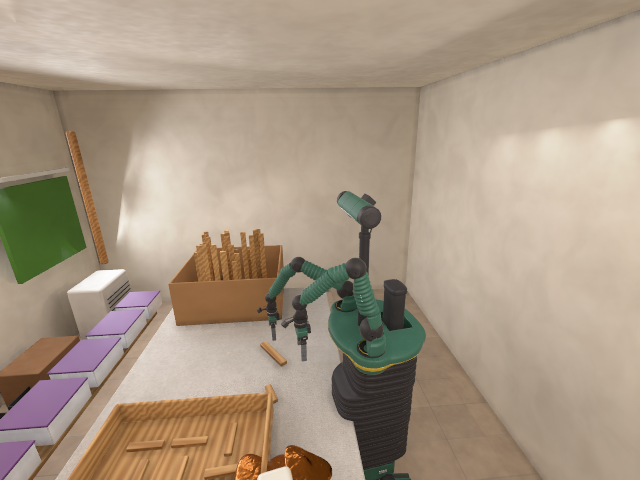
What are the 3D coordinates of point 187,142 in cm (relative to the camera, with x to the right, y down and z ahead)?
(-159.2, -117.2, 378.8)

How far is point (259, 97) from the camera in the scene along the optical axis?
145.37 inches

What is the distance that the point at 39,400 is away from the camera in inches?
66.49

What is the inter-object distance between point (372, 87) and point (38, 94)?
361.8 cm

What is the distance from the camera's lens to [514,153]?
223.0cm

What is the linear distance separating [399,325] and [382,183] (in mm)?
2793

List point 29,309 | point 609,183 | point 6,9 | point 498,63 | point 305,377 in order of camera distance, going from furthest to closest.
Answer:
point 29,309 > point 498,63 > point 305,377 > point 609,183 > point 6,9

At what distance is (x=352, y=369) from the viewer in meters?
1.65

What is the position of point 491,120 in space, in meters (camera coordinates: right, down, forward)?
(1.345, -0.937, 2.472)

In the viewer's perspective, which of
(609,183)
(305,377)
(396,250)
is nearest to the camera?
(609,183)

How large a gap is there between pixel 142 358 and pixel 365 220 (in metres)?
1.91

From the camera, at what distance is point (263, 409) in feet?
5.68

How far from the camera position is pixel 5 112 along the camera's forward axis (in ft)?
9.57

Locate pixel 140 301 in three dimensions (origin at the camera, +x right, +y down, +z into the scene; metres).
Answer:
(-1.521, 0.521, 2.671)

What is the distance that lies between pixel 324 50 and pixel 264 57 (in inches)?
17.24

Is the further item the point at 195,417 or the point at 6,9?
the point at 195,417

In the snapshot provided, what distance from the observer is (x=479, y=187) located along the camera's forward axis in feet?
8.77

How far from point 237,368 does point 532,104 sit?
2582 mm

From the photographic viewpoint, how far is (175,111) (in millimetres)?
3669

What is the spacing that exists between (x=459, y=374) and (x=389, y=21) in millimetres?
2943

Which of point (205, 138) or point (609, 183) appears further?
point (205, 138)

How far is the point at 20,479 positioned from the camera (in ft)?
4.56

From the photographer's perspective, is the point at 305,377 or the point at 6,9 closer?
the point at 6,9
